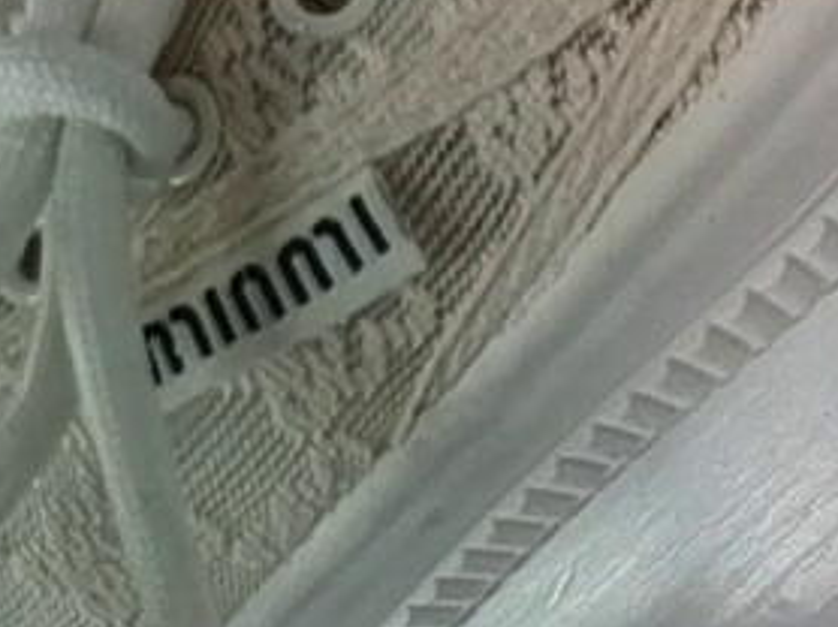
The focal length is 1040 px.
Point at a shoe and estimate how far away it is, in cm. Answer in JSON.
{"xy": [601, 13], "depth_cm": 6.7}
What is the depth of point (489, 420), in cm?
8.3
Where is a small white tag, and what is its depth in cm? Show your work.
Position in the image: (339, 254)
Opposite edges: (151, 365), (395, 221)
Size in pixels = sqrt((395 - 151)^2 + (365 - 221)^2) = 283 px
True size: about 2.1 cm
Depth = focal length * true size / size in pixels = 1040 * 2.1 / 283 = 7.7 cm
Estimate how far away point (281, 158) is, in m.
0.075
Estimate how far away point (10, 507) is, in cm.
8.3
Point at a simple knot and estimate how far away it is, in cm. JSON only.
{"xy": [25, 76], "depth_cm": 7.4}
